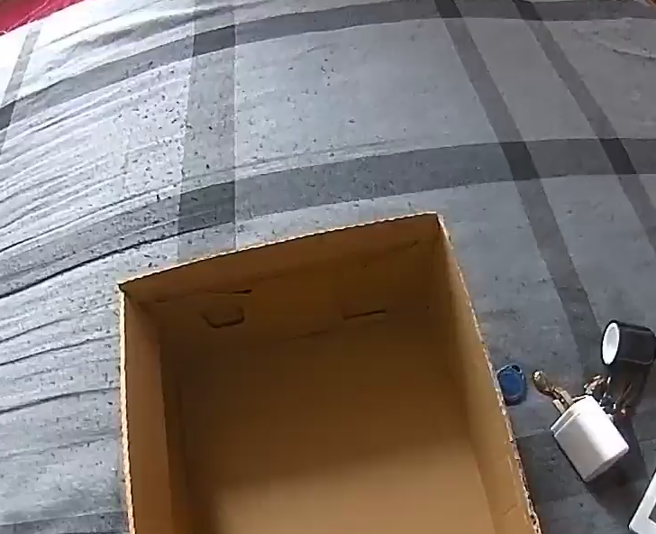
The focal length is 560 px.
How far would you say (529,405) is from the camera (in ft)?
1.284

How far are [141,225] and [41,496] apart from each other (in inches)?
10.52

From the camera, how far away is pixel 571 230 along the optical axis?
47.9 cm

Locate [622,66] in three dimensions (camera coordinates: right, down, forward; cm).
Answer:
(36.4, -28.1, 61.6)

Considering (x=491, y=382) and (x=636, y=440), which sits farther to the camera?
(x=636, y=440)

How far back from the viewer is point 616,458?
1.099 feet

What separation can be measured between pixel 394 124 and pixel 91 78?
0.417 m

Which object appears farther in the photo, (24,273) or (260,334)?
(24,273)

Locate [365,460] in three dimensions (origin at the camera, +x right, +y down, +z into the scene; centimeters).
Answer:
(2.6, 13.7, 37.7)

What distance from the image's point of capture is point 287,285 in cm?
38.8

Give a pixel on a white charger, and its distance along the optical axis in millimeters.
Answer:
(590, 437), 340 millimeters

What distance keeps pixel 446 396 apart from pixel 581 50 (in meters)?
0.514

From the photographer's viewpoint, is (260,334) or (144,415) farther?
(260,334)

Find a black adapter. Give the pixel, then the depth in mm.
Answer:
[631,347], 380 mm

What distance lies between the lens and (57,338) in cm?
47.0

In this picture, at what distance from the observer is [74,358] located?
455 mm

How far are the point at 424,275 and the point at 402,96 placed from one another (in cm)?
27.2

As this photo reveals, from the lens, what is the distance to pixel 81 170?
0.588m

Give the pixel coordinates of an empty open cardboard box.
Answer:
(507, 413)

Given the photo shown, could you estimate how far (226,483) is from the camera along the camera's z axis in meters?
0.375
